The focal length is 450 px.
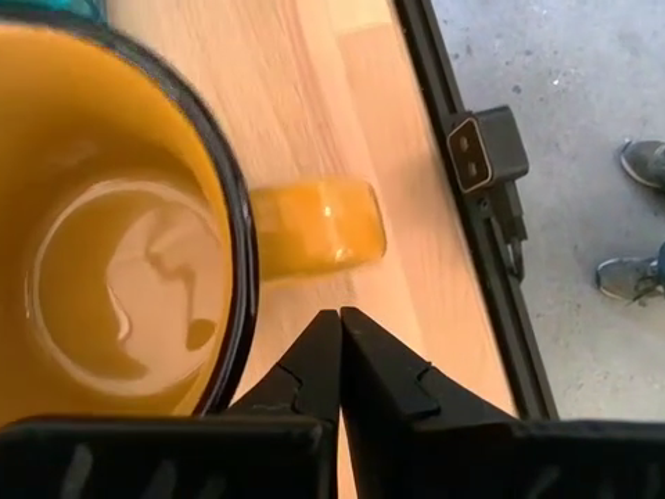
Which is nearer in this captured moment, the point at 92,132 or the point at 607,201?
the point at 92,132

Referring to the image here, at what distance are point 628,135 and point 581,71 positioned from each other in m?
0.20

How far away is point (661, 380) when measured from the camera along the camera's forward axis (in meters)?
1.14

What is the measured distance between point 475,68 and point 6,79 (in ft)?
4.07

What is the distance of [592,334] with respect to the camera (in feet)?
3.71

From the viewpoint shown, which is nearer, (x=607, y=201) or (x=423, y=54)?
(x=423, y=54)

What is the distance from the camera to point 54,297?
15.6 centimetres

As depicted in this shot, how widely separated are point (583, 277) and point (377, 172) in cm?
99.6

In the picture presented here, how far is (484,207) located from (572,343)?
0.95 meters

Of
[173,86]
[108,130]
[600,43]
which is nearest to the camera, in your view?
[173,86]

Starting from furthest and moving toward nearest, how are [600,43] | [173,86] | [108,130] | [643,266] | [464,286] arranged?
[600,43], [643,266], [464,286], [108,130], [173,86]

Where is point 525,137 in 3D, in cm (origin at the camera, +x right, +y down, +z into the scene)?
(48.5, -28.2, 117.4)

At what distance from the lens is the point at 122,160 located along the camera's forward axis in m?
0.15

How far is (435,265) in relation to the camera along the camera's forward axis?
0.34 m

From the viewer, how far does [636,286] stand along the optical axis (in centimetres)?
109.1

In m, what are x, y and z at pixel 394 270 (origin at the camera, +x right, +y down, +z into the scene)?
(0.045, 0.016, 0.338)

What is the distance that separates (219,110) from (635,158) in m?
1.16

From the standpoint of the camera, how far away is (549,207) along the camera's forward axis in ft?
3.80

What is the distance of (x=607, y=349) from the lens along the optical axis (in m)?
1.13

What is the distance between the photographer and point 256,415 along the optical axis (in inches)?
2.27

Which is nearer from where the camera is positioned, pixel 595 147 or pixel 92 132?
pixel 92 132

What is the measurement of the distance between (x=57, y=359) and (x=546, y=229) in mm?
1181

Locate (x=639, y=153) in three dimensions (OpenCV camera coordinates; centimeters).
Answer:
(74.3, -23.4, 114.8)
